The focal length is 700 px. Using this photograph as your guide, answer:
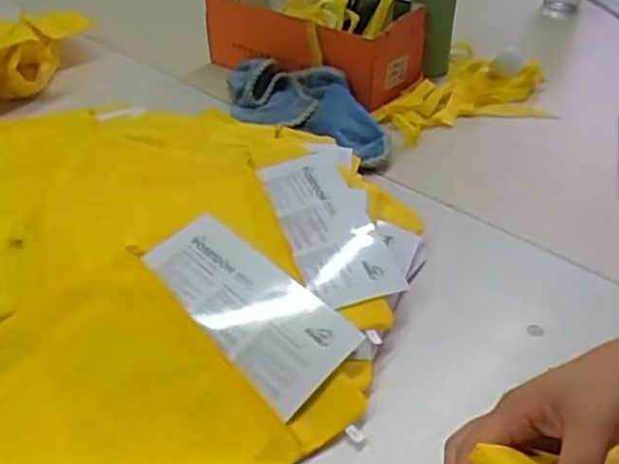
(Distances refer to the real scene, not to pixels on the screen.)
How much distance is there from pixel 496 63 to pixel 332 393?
69.6cm

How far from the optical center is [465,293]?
0.714 meters

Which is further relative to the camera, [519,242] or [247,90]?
[247,90]

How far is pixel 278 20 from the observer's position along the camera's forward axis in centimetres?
97.9

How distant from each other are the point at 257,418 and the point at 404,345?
0.165 m

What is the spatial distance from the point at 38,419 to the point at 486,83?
0.798 m

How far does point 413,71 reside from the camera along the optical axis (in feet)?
3.470

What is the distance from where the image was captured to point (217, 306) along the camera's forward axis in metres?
0.629

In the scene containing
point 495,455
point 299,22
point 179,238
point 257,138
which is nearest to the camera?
point 495,455

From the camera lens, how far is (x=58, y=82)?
3.480 ft

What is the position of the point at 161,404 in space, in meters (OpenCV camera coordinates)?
(-0.122, 0.143, 0.580)

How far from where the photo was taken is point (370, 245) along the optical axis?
698 millimetres

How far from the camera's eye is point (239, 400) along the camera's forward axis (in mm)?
577

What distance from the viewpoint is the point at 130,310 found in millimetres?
626

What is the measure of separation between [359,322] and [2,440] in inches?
12.32

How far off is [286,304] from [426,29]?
590 mm

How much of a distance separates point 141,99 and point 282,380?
617 millimetres

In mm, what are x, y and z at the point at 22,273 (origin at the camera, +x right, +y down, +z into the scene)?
(-273, 40, 669)

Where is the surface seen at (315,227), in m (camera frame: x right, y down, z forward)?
(0.006, -0.004, 0.712)

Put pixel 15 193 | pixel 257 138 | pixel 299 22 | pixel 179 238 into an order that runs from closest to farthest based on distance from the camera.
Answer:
pixel 179 238 < pixel 15 193 < pixel 257 138 < pixel 299 22

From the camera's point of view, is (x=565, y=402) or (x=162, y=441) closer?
(x=565, y=402)

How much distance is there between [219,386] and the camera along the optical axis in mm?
583

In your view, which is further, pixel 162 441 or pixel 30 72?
pixel 30 72
